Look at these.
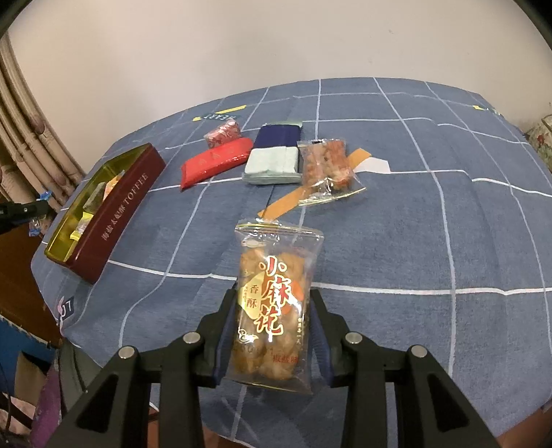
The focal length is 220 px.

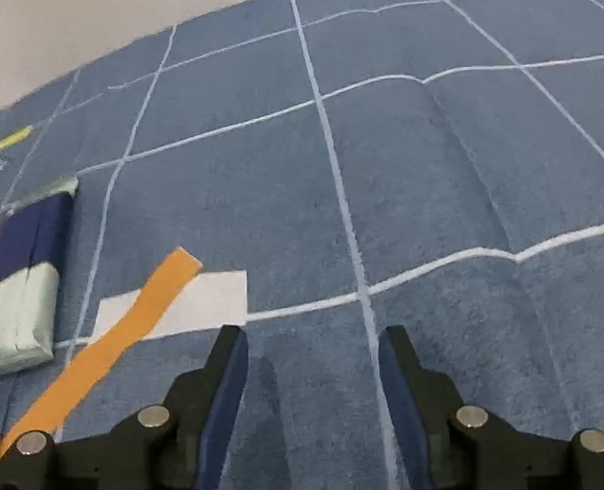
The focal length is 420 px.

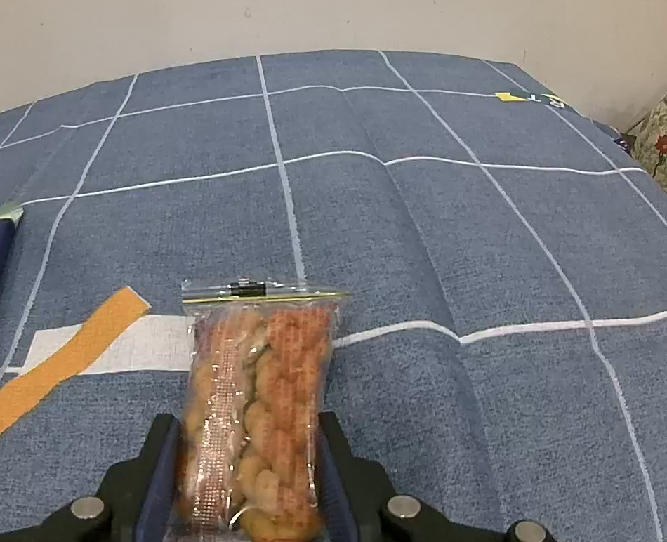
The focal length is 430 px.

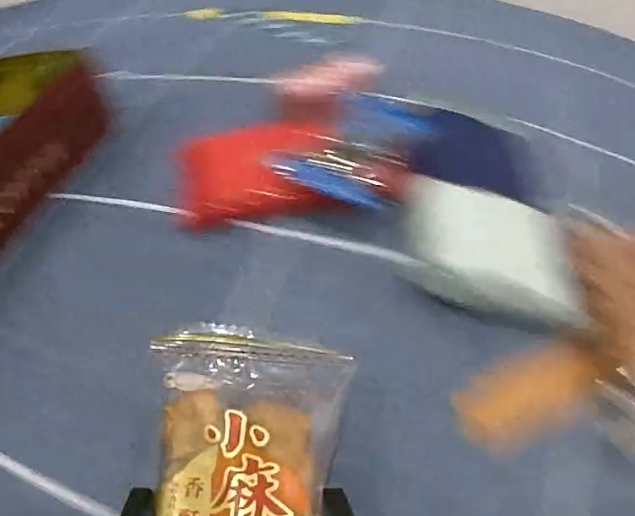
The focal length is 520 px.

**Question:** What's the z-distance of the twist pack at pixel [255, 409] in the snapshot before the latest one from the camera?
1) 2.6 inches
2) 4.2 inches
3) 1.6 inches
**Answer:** 2) 4.2 inches

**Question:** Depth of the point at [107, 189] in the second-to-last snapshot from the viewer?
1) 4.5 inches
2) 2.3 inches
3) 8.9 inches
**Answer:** 3) 8.9 inches

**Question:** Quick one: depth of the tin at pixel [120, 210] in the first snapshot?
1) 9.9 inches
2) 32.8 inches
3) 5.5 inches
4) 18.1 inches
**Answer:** 1) 9.9 inches

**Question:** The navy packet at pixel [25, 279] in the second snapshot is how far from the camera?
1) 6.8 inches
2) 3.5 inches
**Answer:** 1) 6.8 inches

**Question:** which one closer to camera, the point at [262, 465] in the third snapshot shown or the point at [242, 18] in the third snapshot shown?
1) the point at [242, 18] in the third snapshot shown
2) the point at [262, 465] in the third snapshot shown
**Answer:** 2) the point at [262, 465] in the third snapshot shown

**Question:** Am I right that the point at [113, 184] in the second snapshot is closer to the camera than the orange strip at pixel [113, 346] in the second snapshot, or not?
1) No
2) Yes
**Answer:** 1) No

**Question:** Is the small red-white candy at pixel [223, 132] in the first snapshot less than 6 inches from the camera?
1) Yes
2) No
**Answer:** 2) No

